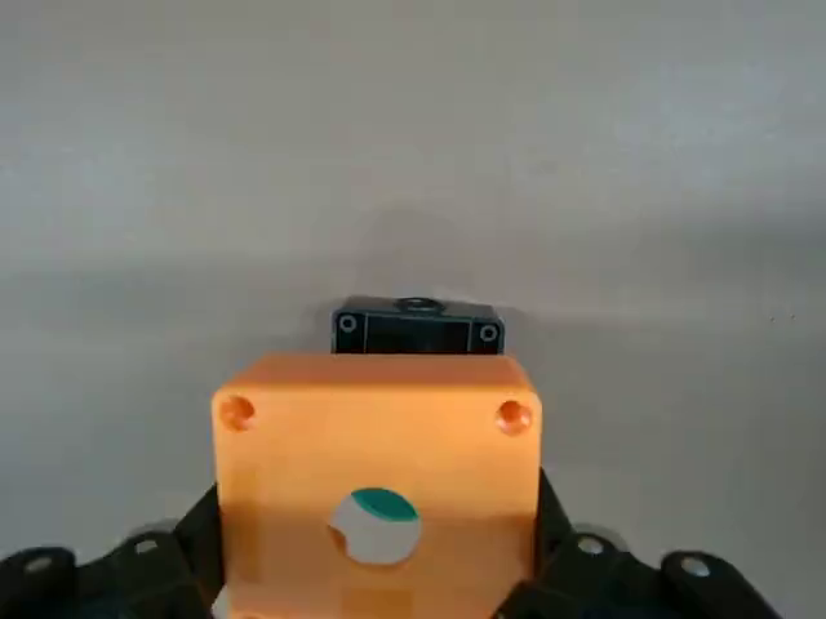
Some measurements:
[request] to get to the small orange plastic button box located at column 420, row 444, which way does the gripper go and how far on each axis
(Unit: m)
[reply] right 0.010 meters, up 0.027 meters, back 0.039 meters
